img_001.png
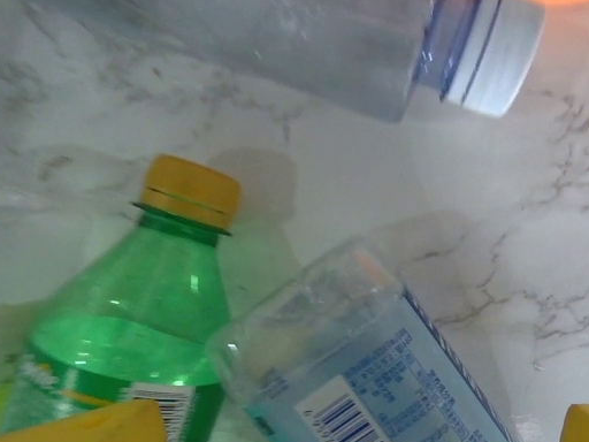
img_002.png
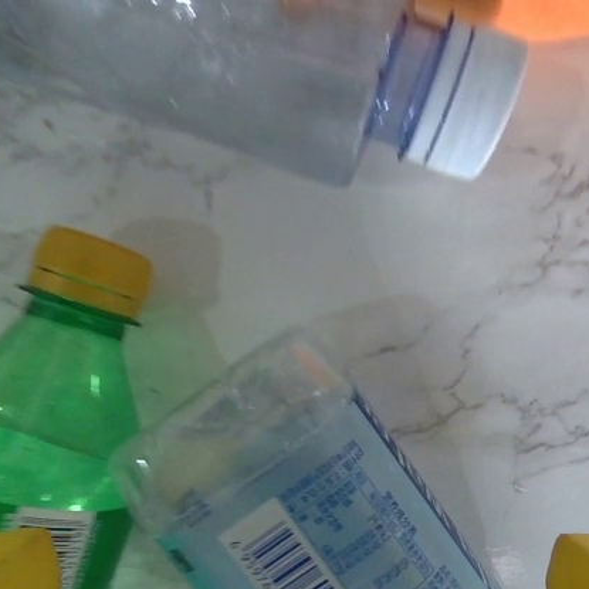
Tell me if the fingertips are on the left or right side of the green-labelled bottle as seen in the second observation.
right
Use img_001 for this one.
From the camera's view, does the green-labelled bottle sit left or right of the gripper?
left
